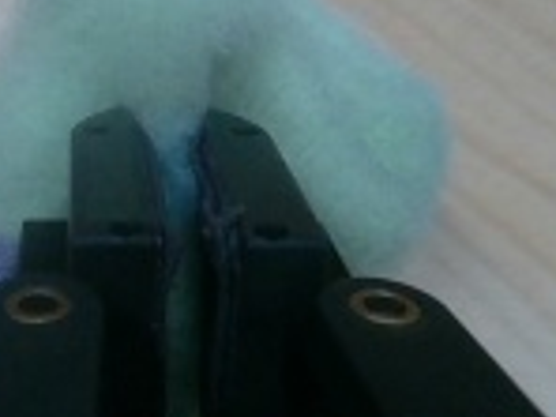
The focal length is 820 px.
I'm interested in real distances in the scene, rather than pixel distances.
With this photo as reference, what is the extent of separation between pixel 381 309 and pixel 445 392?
0.012 metres

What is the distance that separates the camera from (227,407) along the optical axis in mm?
77

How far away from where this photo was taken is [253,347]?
75mm

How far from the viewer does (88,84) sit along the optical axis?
0.298 ft

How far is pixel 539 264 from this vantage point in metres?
0.182

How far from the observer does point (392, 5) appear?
0.195m

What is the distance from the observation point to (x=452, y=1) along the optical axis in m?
0.200

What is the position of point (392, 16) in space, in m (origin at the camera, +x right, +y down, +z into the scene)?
(0.025, -0.044, 0.194)

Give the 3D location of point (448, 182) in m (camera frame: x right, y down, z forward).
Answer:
(0.034, -0.006, 0.183)

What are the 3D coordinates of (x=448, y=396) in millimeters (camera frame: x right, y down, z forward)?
(12, 13, 64)

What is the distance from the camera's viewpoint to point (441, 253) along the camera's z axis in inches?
6.96

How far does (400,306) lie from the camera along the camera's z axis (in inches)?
2.91

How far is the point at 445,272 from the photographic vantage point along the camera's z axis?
0.176 meters
